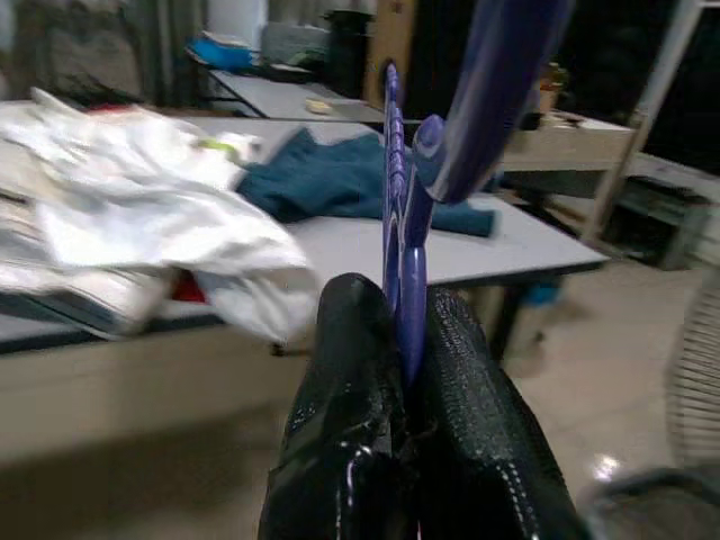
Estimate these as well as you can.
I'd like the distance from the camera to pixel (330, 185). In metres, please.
0.55 metres
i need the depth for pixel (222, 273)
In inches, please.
13 inches
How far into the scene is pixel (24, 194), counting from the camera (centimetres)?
37 centimetres
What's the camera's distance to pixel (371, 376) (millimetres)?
62 millimetres
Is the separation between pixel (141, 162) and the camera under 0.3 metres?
no
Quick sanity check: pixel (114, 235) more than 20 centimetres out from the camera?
yes
